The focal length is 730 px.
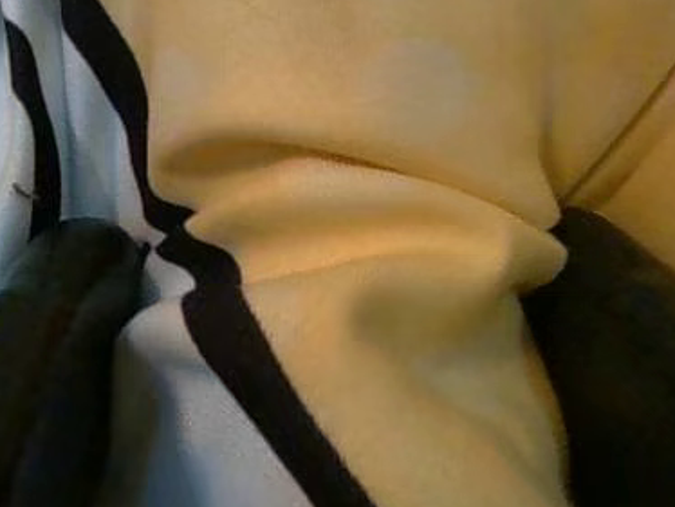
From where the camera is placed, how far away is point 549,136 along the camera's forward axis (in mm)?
85

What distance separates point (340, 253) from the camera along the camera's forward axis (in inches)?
2.90

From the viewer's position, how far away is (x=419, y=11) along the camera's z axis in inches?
2.82

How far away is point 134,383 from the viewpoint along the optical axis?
3.04 inches

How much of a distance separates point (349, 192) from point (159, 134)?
23 millimetres

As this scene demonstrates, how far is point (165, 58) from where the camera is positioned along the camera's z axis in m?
0.077

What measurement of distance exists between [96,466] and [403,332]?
3.5cm

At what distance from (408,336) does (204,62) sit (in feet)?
0.112

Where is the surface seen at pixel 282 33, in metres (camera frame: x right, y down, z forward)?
(-0.005, -0.022, 0.071)

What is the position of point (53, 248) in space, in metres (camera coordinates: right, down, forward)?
(-0.033, -0.001, 0.083)

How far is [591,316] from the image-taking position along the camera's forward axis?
7.7 cm

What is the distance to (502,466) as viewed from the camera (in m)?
0.065

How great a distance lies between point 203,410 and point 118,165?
0.037 metres

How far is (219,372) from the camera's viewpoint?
0.070 metres

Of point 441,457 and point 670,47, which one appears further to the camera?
point 670,47

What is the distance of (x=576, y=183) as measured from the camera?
0.091m

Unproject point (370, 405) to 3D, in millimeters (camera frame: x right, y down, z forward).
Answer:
(3, 13, 65)
